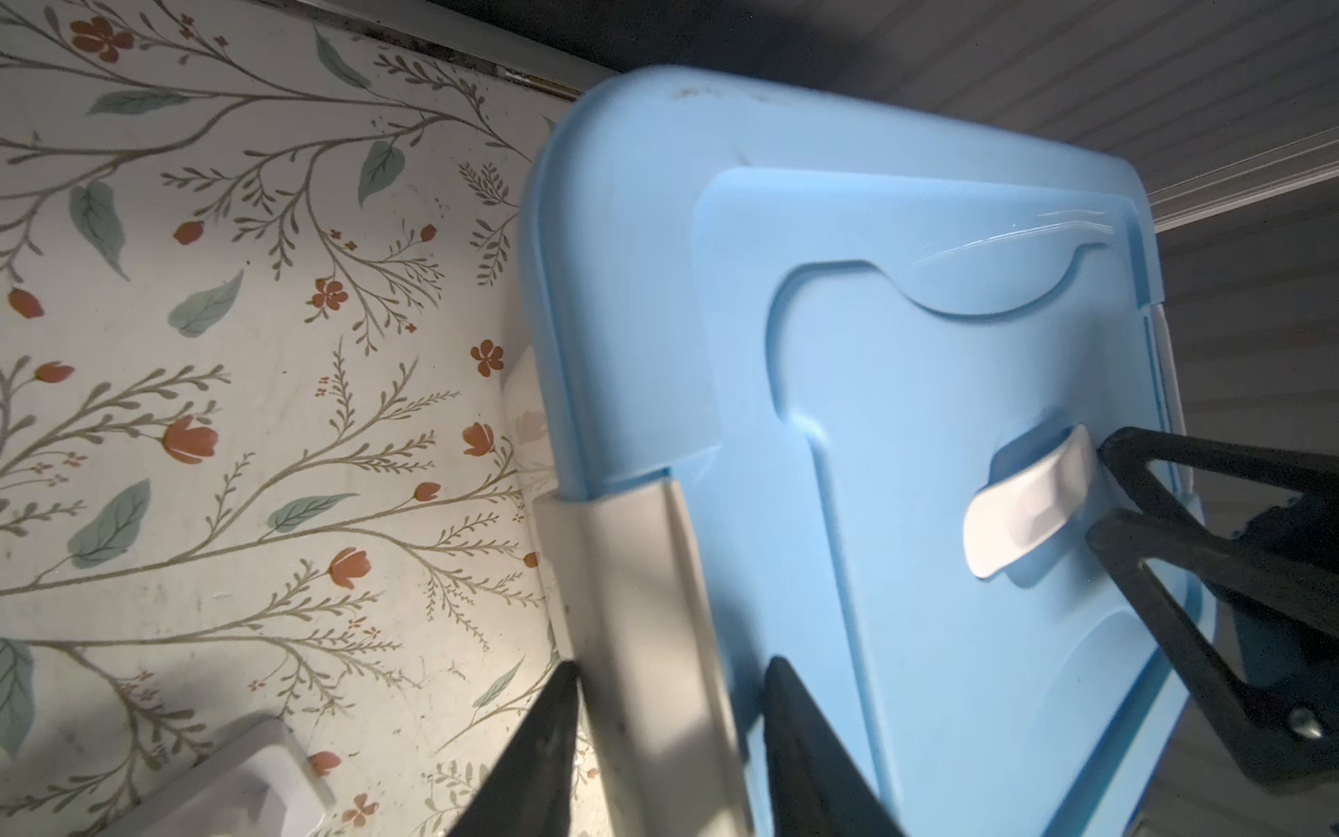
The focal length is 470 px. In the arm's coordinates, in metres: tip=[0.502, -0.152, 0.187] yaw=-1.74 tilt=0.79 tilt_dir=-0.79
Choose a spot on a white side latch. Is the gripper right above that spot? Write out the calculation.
White side latch: at (637, 579)
Where the gripper would land: (666, 690)
Gap right in the image ≈ -0.014 m
Gap up in the image ≈ 0.024 m
Image right, in the arm's axes = (cos(yaw), sin(yaw)) = (cos(-1.74), sin(-1.74)) = (-0.168, -0.986)
Image up, in the arm's axes = (-sin(yaw), cos(yaw)) = (0.986, -0.168)
Move = gap right · image right + gap up · image up = -0.014 · (-0.168, -0.986) + 0.024 · (0.986, -0.168) = (0.026, 0.010) m
Goal = tip + move = (0.502, -0.152) + (0.026, 0.010) = (0.528, -0.142) m
Length of the move = √(0.026² + 0.010²) = 0.028 m
Lined up (within 0.02 m)? 0.028 ≥ 0.02, so no
